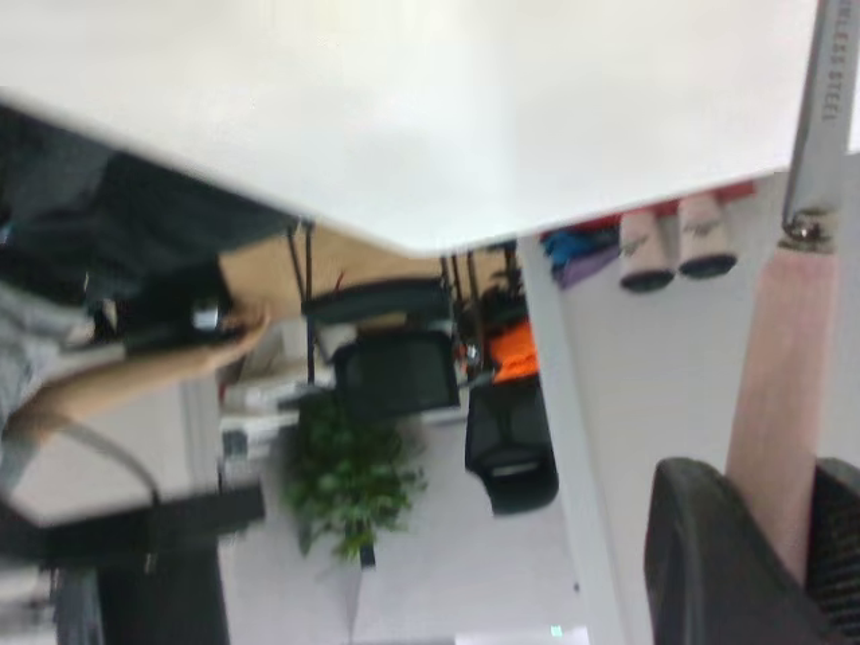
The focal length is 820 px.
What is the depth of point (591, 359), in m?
1.30
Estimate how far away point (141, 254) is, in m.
1.04
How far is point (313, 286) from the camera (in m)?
2.56
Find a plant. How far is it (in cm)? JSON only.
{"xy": [351, 476], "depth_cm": 314.6}
